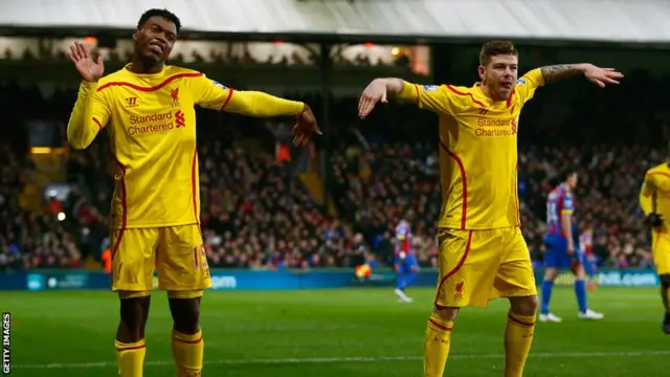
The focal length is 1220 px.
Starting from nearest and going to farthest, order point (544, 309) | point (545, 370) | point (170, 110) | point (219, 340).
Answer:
point (170, 110), point (545, 370), point (219, 340), point (544, 309)

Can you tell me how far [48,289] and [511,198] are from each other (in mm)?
22905

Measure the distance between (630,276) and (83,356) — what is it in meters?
23.4

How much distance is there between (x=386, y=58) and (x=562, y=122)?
23.1ft

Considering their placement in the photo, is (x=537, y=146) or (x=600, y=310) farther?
(x=537, y=146)

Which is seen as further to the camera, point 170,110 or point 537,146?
point 537,146

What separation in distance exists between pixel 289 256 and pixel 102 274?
558 centimetres

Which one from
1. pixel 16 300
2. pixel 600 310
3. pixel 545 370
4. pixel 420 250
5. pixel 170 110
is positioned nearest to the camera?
pixel 170 110

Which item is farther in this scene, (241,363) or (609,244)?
(609,244)

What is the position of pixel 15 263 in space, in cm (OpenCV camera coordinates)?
(-806, 189, 3069)

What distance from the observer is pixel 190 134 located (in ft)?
24.8

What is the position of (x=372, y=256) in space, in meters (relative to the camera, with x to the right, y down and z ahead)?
(1.02, 1.86, 33.59)

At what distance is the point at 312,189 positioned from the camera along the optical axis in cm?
3794

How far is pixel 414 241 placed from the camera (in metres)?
34.1

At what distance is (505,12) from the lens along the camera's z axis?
30453mm

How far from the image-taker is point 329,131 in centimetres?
3781

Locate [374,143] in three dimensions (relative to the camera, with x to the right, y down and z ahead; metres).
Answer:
(1.25, -1.42, 38.78)

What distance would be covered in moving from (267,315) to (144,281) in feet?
40.6

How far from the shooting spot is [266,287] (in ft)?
103

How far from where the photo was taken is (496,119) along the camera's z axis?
8391mm

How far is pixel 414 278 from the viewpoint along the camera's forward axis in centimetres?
3183

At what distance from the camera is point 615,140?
40.6 meters

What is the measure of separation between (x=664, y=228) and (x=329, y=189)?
23.8 m
